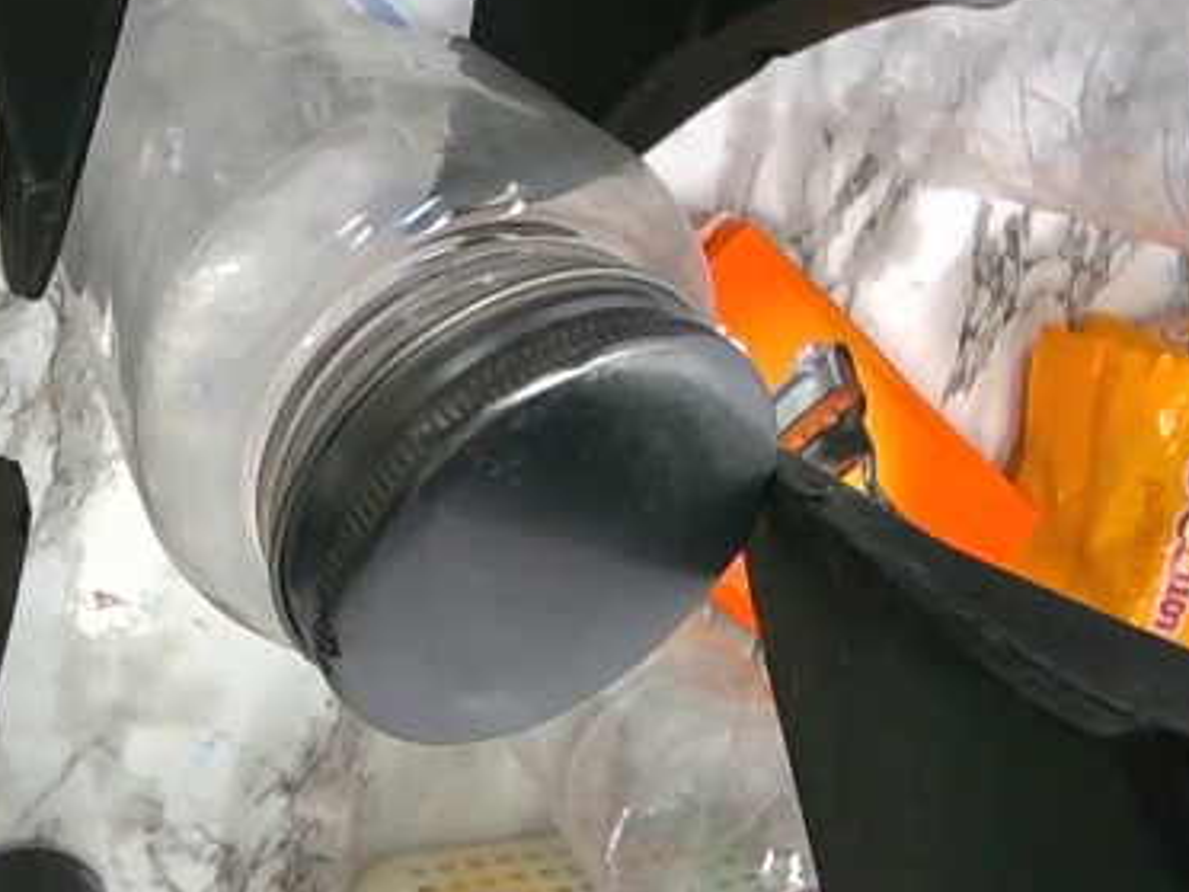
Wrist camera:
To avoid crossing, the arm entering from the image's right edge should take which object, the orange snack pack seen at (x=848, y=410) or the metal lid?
the orange snack pack
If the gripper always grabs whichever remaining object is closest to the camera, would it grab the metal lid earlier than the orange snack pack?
yes
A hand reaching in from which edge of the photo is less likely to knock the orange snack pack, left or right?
left
